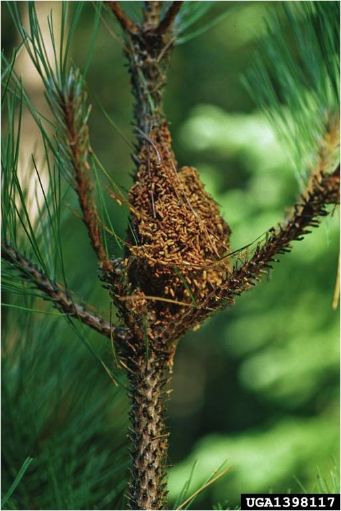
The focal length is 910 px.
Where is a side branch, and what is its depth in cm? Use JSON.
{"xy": [81, 161], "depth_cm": 35.2}
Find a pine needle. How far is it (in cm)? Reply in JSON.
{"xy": [204, 488], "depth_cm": 40.3}
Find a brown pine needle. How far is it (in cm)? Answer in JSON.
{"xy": [157, 300], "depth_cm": 37.6}
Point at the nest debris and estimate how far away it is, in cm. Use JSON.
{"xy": [174, 230], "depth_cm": 36.4}
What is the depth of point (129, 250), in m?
0.367
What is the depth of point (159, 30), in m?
0.406
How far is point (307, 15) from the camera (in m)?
0.372
